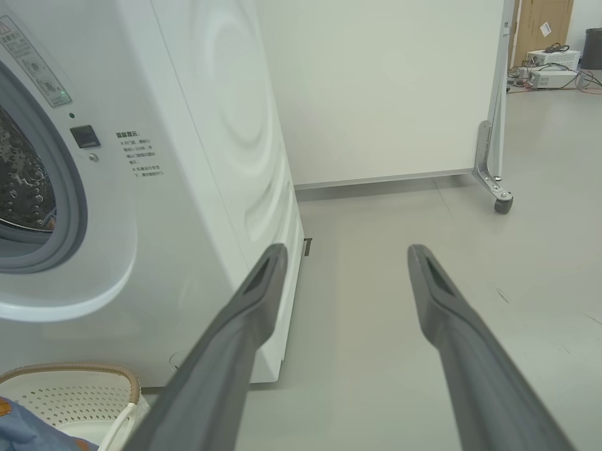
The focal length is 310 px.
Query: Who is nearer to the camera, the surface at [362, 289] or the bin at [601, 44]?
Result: The surface at [362, 289].
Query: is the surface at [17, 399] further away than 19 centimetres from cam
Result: Yes.
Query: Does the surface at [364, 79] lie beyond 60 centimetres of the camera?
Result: Yes.
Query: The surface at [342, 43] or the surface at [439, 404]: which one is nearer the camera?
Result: The surface at [439, 404].
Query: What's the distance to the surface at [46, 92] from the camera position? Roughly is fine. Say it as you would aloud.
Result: Thirty-one centimetres.
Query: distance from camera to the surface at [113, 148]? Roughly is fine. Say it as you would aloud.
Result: Thirty-one centimetres.
